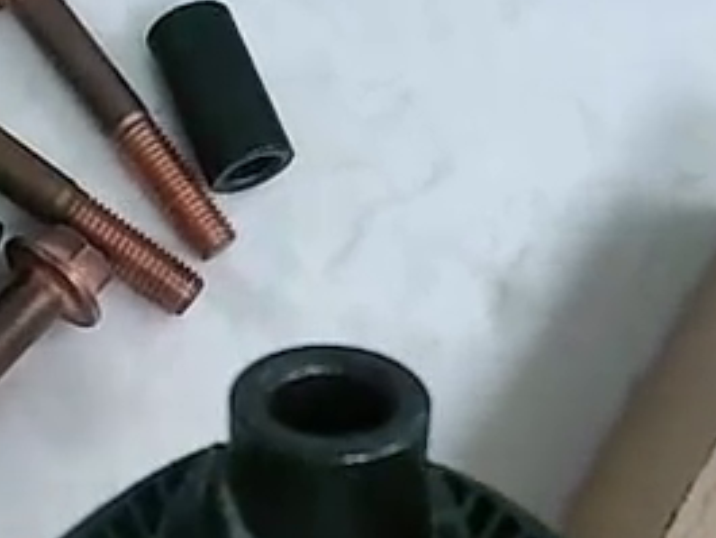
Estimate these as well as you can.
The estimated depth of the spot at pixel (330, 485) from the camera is 0.115 m.
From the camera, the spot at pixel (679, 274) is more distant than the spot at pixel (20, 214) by 0.052 m.
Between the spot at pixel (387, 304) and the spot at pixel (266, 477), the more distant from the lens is the spot at pixel (387, 304).
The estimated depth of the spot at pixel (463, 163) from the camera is 0.271 m.
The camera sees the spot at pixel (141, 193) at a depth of 0.237 m.
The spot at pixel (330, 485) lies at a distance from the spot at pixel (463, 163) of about 0.164 m.
